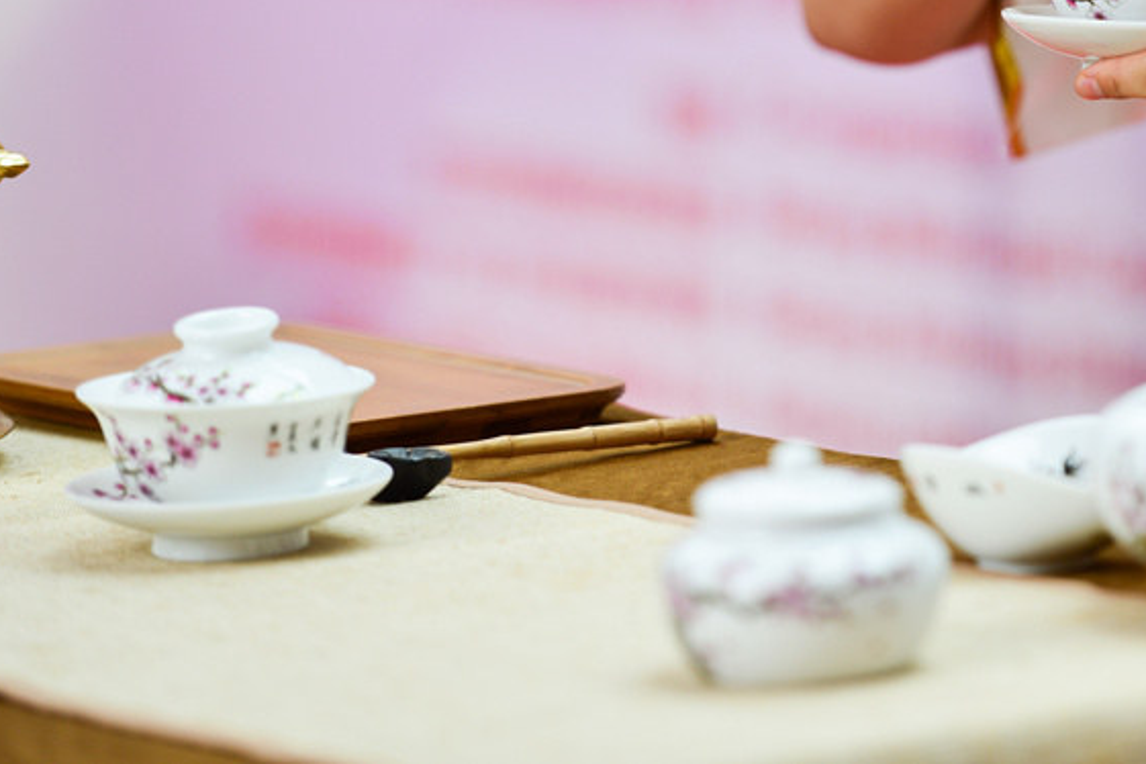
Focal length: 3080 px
Which one is closer up, the wooden tray at pixel (376, 417) or the white saucer at pixel (233, 515)? the white saucer
What's the distance to pixel (242, 333) from the camera position? 1052 mm
Estimate depth: pixel (1140, 503). 910 mm
If I'm looking through this camera, how far away is pixel (39, 419)? 1338 mm
Quick check: how far is the white saucer at pixel (233, 515) from pixel (242, 333)? 62 mm
What's the camera's distance to pixel (850, 517)? 869 mm
